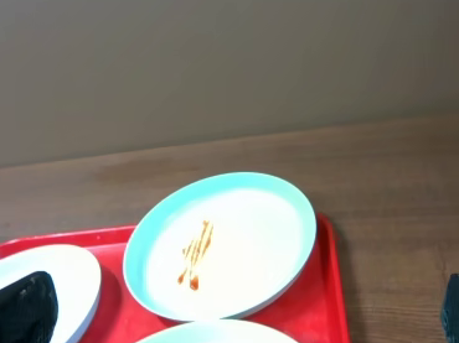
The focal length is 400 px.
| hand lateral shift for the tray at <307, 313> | right: 44 mm |
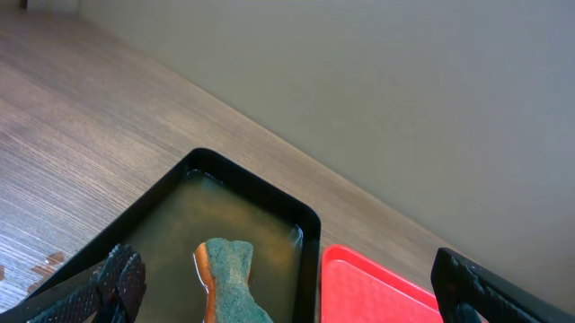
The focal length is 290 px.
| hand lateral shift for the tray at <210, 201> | left: 93 mm |
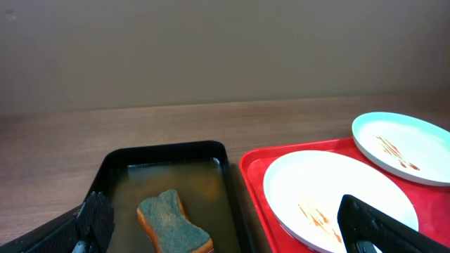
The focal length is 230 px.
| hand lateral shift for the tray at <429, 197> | right: 290 mm |
